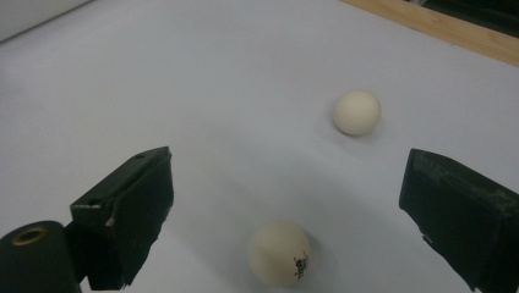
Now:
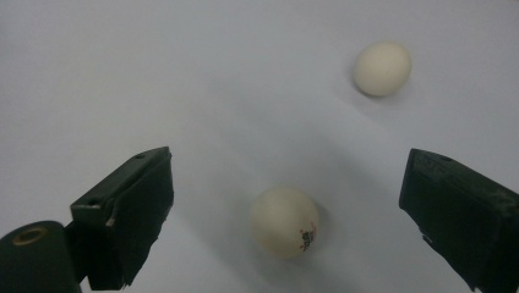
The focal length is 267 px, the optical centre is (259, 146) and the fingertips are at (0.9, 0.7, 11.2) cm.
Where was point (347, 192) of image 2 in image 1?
[335, 222]
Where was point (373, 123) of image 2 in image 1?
[355, 159]
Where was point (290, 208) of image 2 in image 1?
[283, 238]
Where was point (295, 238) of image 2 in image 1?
[289, 264]
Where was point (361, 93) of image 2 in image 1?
[342, 133]
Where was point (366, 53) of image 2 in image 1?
[342, 99]
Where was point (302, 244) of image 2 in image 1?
[297, 271]
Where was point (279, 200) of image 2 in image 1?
[273, 232]
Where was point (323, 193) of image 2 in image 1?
[314, 224]
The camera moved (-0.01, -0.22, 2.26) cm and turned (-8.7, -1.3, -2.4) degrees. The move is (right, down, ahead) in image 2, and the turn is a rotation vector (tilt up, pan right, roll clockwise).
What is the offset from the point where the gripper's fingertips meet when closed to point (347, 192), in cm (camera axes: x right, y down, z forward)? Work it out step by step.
Same point in image 1: (335, 222)
Lens distortion: small
Without the rotation = (335, 222) rotated by (8.7, 1.3, 2.4) degrees = (337, 183)
Shift in x = 337 − 347 = -10 px
Pixels from centre = 337 − 259 = 78 px
Depth = (focal length × move right − pixels from centre × move ahead) / shift = (267 × (-0.01) − 78 × 2.26) / (-10) = (-2.67 − 176.28) / (-10) = -178.95 / (-10) = 17.9 cm
Right of the camera = (x − centre x) × depth / focal length = (347 − 259) × 17.9 / 267 = 5.9 cm
Down from the camera = (y − centre y) × depth / focal length = (192 − 146) × 17.9 / 267 = 3.1 cm
From the fingertips = (right, down, depth) − fingertips = (5.9, 3.1, 17.9) − (0.9, 0.7, 11.2) = (5.0, 2.4, 6.7) cm
Between the fingers? no
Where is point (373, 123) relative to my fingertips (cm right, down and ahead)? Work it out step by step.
Same point in image 1: (355, 159)
Lens distortion: small
Without the rotation = (355, 159) rotated by (8.7, 1.3, 2.4) degrees = (362, 122)
Shift in x = 362 − 373 = -11 px
Pixels from centre = 362 − 259 = 103 px
Depth = (focal length × move right − pixels from centre × move ahead) / shift = (267 × (-0.01) − 103 × 2.26) / (-11) = (-2.67 − 232.78) / (-11) = -235.45 / (-11) = 21.4 cm
Right of the camera = (x − centre x) × depth / focal length = (373 − 259) × 21.4 / 267 = 9.1 cm
Down from the camera = (y − centre y) × depth / focal length = (123 − 146) × 21.4 / 267 = -1.8 cm
From the fingertips = (right, down, depth) − fingertips = (9.1, -1.8, 21.4) − (0.9, 0.7, 11.2) = (8.2, -2.5, 10.2) cm
Between the fingers? no
